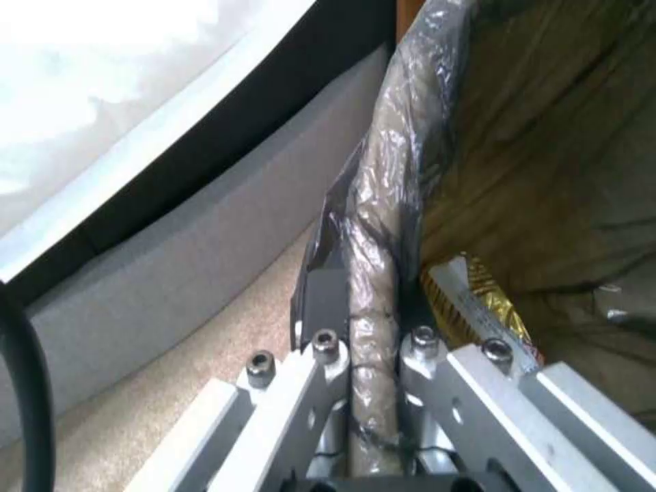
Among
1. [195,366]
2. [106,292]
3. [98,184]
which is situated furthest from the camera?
[195,366]

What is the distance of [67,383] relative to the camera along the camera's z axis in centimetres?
49.3

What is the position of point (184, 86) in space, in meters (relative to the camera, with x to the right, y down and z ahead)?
(-0.165, -0.144, 0.390)

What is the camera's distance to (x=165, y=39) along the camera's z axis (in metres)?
0.357

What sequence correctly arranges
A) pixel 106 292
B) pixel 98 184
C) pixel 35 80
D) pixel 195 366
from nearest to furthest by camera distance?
pixel 35 80 < pixel 98 184 < pixel 106 292 < pixel 195 366

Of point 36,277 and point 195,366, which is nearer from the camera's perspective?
point 36,277

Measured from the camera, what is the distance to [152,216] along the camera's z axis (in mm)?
480

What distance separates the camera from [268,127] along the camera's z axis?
0.572 m

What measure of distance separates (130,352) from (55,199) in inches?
10.01

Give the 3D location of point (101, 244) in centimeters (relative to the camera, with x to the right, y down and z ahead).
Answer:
(-30.4, -0.7, 45.4)

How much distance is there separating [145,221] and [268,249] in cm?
22.6

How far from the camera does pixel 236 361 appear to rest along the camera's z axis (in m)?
0.570

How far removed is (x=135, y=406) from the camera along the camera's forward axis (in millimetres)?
537

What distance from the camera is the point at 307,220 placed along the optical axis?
711mm

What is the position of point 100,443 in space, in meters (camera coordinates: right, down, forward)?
(-0.341, 0.217, 0.508)

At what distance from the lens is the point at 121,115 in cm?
35.3

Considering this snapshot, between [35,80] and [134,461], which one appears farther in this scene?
[134,461]

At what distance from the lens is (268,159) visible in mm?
571

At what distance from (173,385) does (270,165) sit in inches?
12.51

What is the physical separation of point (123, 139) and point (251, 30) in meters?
0.182

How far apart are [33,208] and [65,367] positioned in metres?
0.234

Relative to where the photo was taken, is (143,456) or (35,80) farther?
(143,456)

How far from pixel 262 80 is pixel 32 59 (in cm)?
29.0
